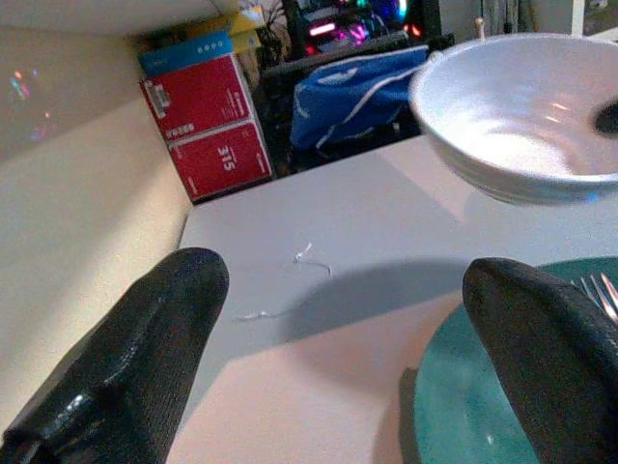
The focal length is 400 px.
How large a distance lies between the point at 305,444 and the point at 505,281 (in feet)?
0.644

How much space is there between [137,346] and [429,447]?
0.169m

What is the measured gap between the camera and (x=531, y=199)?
0.200m

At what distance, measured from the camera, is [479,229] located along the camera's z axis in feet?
1.183

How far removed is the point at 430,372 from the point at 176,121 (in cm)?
55.1

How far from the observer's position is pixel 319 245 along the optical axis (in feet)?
1.375

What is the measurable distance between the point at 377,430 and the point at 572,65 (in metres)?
0.255

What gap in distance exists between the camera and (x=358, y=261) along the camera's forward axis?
1.223 ft

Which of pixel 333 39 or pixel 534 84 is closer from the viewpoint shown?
pixel 534 84

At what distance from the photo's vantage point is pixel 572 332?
2.50 inches

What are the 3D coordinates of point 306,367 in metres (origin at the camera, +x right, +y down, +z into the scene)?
(-0.003, 0.097, 0.283)

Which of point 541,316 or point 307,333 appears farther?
point 307,333

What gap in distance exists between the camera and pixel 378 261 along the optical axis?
1.195 ft

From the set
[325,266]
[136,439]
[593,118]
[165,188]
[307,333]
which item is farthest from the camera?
[165,188]

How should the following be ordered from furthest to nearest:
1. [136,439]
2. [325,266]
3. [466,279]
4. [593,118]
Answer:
[325,266] > [593,118] > [466,279] > [136,439]

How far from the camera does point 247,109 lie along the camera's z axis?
24.73 inches

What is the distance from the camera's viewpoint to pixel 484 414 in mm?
203

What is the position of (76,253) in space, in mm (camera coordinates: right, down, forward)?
(-187, 16, 312)

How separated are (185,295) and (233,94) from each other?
1.941 ft

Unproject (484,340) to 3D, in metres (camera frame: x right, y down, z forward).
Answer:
(0.042, 0.026, 0.094)

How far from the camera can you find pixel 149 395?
2.52 inches

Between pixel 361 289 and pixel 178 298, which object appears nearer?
pixel 178 298

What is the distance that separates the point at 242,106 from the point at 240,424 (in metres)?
0.494
